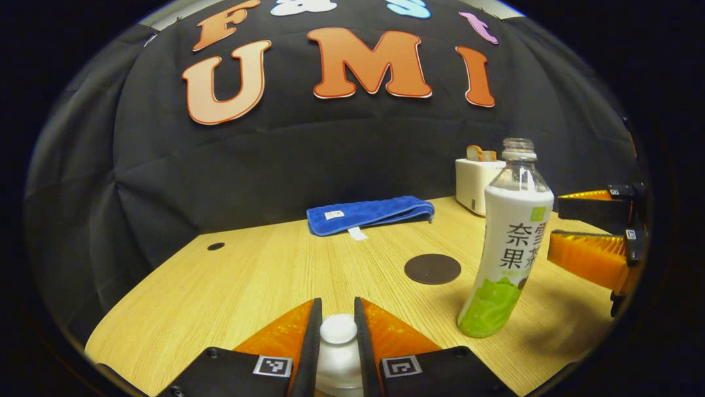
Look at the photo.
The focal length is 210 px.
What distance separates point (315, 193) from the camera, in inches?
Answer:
Point (315, 193) sits about 24.6 inches away.
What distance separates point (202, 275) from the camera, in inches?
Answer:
Point (202, 275) sits about 13.2 inches away.
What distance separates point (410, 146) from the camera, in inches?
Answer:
Point (410, 146) sits about 23.6 inches away.
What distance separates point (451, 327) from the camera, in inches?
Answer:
Point (451, 327) sits about 7.0 inches away.
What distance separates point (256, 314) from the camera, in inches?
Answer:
Point (256, 314) sits about 9.2 inches away.
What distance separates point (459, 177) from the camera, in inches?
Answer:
Point (459, 177) sits about 22.8 inches away.
